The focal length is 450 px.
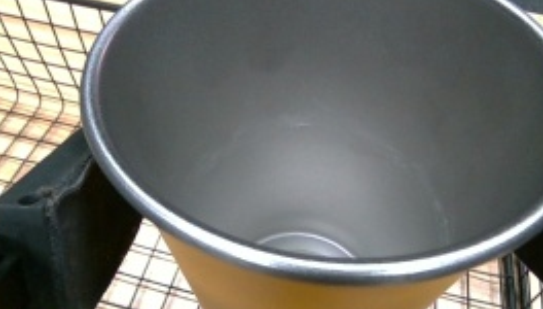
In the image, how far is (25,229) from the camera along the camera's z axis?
0.063 metres

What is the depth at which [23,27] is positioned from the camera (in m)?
0.277

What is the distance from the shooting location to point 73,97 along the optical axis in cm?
24.2

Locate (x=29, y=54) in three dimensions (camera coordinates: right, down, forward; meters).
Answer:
(-0.143, -0.059, 0.262)

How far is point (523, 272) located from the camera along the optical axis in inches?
7.46

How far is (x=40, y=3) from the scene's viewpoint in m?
0.292

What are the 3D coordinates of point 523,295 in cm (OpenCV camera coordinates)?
(10.3, 5.8, 18.4)

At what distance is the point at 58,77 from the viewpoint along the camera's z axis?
9.90 inches

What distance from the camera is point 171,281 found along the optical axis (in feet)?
0.606

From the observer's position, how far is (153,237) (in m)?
0.195

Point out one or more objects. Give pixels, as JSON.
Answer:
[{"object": "metal cup", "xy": [328, 157]}]
